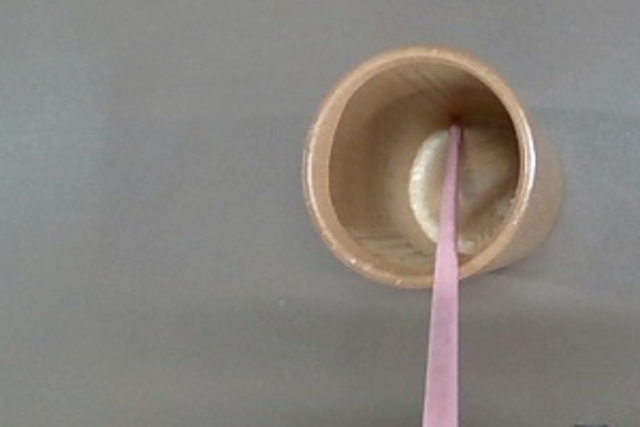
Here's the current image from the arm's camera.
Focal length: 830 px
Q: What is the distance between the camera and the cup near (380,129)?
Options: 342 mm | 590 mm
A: 342 mm
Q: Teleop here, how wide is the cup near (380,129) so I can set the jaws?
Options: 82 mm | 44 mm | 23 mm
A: 82 mm
